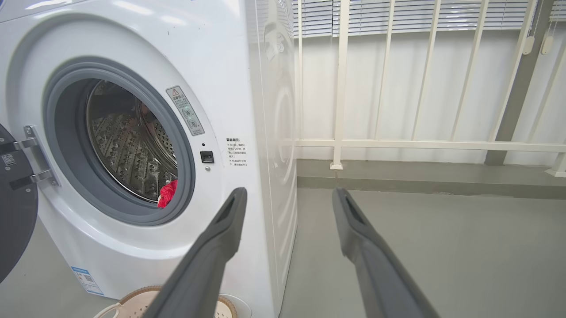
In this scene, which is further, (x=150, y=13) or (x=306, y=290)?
(x=306, y=290)

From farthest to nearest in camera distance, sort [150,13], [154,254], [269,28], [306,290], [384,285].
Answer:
1. [306,290]
2. [154,254]
3. [269,28]
4. [150,13]
5. [384,285]

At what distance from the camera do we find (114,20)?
297mm

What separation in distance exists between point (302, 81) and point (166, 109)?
108.1cm

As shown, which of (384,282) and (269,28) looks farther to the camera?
(269,28)

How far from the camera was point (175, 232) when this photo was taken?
0.475 meters

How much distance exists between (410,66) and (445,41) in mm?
187

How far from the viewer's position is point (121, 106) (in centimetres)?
69.5

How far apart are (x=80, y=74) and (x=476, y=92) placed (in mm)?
1623

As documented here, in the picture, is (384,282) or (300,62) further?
(300,62)

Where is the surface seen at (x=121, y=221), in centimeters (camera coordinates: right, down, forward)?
(-37.4, 10.4, 49.6)

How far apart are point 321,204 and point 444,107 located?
2.907 feet

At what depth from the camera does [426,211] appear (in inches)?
38.94

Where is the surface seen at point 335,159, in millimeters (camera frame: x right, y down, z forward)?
(322, -100, 1315)

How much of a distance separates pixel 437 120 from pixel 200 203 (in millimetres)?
1359

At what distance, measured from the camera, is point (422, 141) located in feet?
3.895

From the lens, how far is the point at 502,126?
1146mm

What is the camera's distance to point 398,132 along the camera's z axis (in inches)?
51.21

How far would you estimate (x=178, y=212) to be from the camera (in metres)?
0.454

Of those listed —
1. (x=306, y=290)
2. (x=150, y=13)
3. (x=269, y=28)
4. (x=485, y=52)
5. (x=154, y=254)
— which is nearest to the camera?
(x=150, y=13)

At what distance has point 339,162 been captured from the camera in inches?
51.83

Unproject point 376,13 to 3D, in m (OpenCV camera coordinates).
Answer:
(0.463, -0.806, 1.045)

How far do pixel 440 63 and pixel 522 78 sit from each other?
0.412 m
